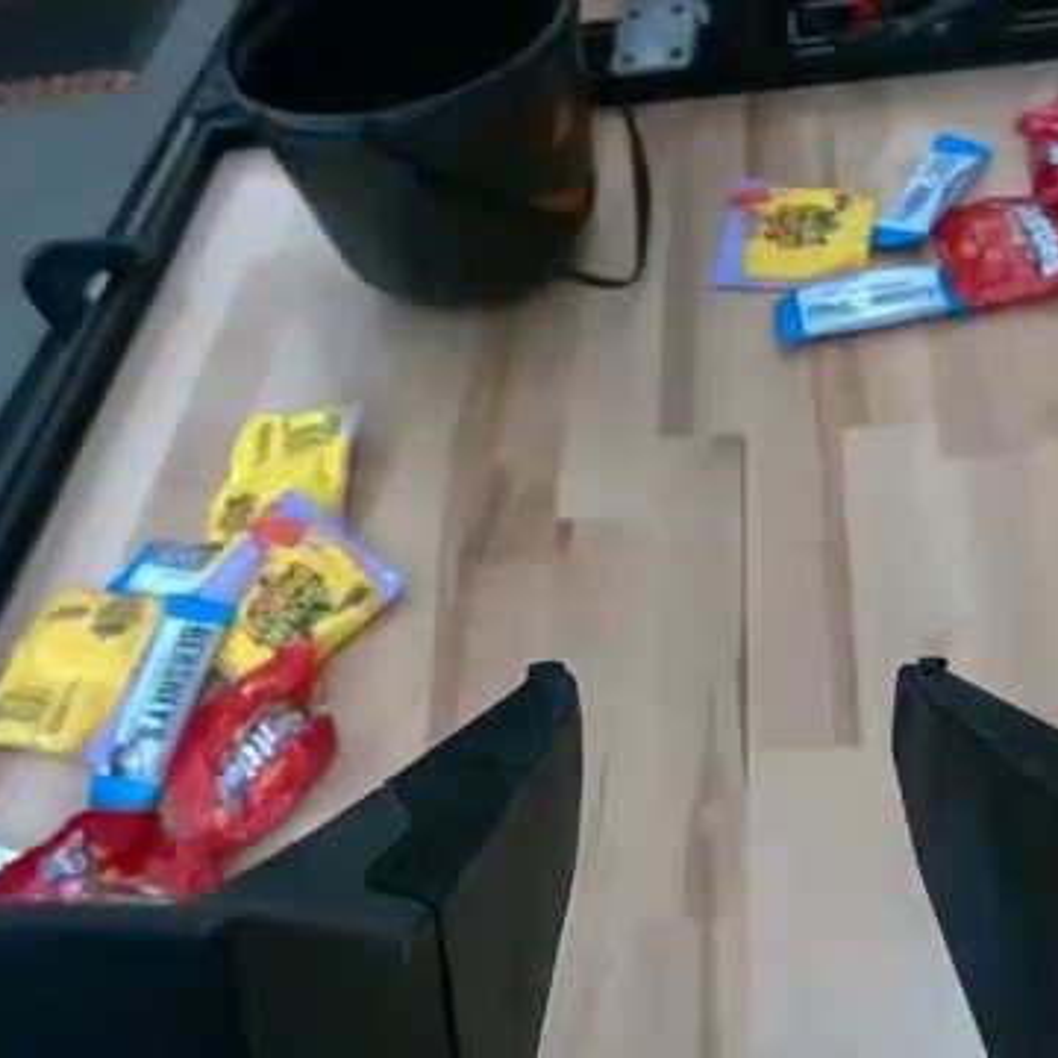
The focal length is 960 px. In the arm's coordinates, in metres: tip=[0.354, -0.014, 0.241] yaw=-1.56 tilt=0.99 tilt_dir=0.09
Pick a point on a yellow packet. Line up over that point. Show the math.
Yellow packet: at (69, 674)
Where the gripper would land: (790, 1043)
Gap right in the picture ≈ -0.304 m
Gap up in the picture ≈ 0.150 m
Picture right, in the arm's axes = (cos(yaw), sin(yaw)) = (cos(-1.56), sin(-1.56)) = (0.011, -1.000)
Picture up, in the arm's axes = (-sin(yaw), cos(yaw)) = (1.000, 0.011)
Move = gap right · picture right + gap up · picture up = -0.304 · (0.011, -1.000) + 0.150 · (1.000, 0.011) = (0.147, 0.306) m
Target = tip + move = (0.354, -0.014) + (0.147, 0.306) = (0.501, 0.292) m
Length of the move = √(0.147² + 0.306²) = 0.339 m
Lined up before the move (within 0.02 m)? 0.339 ≥ 0.02, so no
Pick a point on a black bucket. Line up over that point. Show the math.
Black bucket: at (401, 151)
Where the gripper would land: (790, 1043)
Gap right in the picture ≈ -0.137 m
Gap up in the picture ≈ 0.334 m
Picture right, in the arm's axes = (cos(yaw), sin(yaw)) = (cos(-1.56), sin(-1.56)) = (0.011, -1.000)
Picture up, in the arm's axes = (-sin(yaw), cos(yaw)) = (1.000, 0.011)
Move = gap right · picture right + gap up · picture up = -0.137 · (0.011, -1.000) + 0.334 · (1.000, 0.011) = (0.332, 0.141) m
Target = tip + move = (0.354, -0.014) + (0.332, 0.141) = (0.686, 0.127) m
Length of the move = √(0.332² + 0.141²) = 0.361 m
Lined up before the move (within 0.02 m)? 0.361 ≥ 0.02, so no
